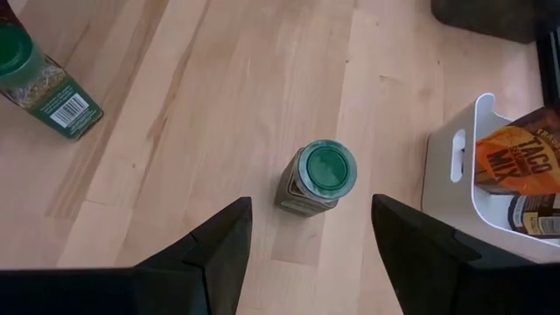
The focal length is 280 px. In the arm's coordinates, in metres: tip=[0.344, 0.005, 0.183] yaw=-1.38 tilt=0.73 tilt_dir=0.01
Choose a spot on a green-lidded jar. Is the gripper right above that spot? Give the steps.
Green-lidded jar: at (38, 86)
Where the gripper would land: (262, 242)
Error right in the image ~ -0.178 m
Error up in the image ~ 0.103 m
Image right, in the arm's axes = (cos(yaw), sin(yaw)) = (cos(-1.38), sin(-1.38)) = (0.190, -0.982)
Image up, in the arm's axes = (-sin(yaw), cos(yaw)) = (0.982, 0.190)
Move = error right * image right + error up * image up = -0.178 * (0.190, -0.982) + 0.103 * (0.982, 0.190) = (0.067, 0.194) m
New position = tip + move = (0.344, 0.005) + (0.067, 0.194) = (0.411, 0.199) m
Distance to move = sqrt(0.067**2 + 0.194**2) = 0.205 m
Lined up (within 0.02 m)? 0.205 >= 0.02, so no
